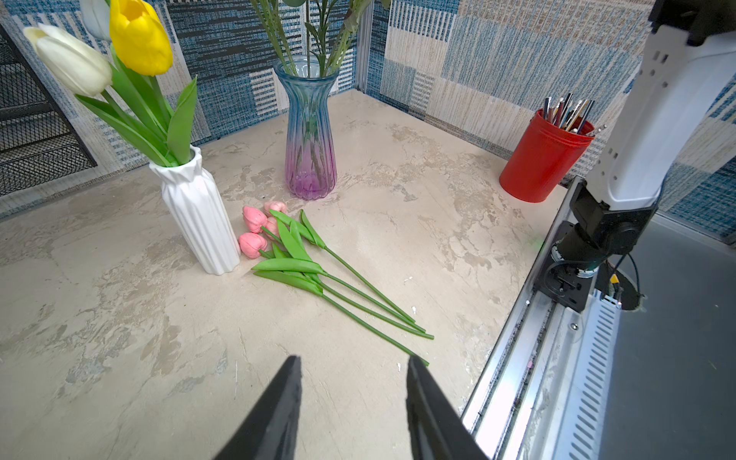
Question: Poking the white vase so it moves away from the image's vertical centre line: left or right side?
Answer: right

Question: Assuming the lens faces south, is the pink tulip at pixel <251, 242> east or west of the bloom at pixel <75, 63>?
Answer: west

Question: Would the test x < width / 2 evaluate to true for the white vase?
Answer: yes

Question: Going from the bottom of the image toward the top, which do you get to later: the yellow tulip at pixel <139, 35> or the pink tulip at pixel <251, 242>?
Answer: the yellow tulip

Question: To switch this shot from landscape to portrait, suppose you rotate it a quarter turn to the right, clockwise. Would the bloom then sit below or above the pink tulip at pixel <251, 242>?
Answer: above

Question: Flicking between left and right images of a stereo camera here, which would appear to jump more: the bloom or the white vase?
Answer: the bloom

